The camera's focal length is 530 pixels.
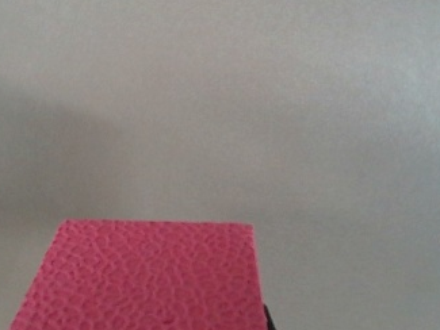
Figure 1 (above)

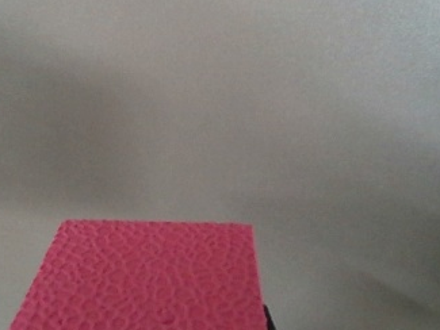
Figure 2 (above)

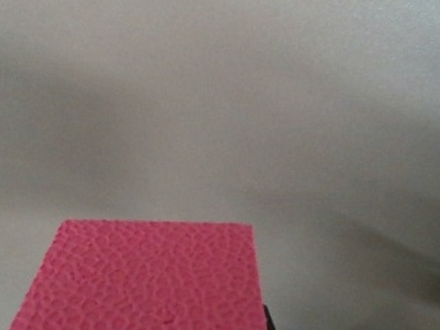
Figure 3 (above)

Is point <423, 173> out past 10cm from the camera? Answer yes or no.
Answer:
Yes.
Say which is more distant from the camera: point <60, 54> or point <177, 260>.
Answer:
Point <60, 54>.
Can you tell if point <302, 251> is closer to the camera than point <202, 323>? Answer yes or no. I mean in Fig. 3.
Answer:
No.
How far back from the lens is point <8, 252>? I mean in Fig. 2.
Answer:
Roughly 28.5cm.
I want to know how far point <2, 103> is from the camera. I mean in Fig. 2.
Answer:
Roughly 25.0cm.
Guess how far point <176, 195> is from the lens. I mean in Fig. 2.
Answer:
Roughly 27.4cm.
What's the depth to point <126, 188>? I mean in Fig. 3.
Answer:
Roughly 27.4cm.
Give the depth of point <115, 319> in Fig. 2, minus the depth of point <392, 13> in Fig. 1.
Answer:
-13.9cm.
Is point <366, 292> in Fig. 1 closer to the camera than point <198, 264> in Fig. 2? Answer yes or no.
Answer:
No.
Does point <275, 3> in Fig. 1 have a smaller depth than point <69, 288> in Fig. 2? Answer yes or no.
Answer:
No.
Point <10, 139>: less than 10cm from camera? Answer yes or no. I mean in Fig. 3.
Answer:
No.
